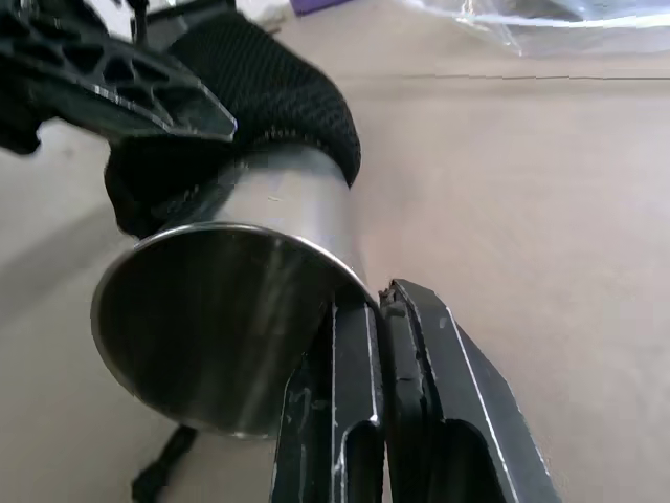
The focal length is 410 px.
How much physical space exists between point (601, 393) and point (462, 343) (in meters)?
0.06

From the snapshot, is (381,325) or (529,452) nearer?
(529,452)

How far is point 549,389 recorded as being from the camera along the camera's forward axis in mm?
101

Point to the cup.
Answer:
(225, 314)

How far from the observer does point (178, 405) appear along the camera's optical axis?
95mm

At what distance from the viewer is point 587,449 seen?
9.0 centimetres

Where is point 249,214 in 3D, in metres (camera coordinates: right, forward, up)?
(-0.015, 0.077, 0.007)

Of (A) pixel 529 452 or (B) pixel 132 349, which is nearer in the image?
(A) pixel 529 452

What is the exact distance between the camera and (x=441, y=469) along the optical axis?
0.06 metres

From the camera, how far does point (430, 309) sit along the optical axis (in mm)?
76

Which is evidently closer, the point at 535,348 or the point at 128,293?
the point at 128,293

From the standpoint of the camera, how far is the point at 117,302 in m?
0.08

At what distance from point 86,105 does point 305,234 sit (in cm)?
6.5

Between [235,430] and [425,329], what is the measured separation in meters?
0.06

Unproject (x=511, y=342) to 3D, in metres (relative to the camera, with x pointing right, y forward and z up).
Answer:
(0.050, 0.112, -0.025)

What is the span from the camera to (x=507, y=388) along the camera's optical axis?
0.06m

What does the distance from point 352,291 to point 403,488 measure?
3.5cm

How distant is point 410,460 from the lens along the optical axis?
6.0 cm
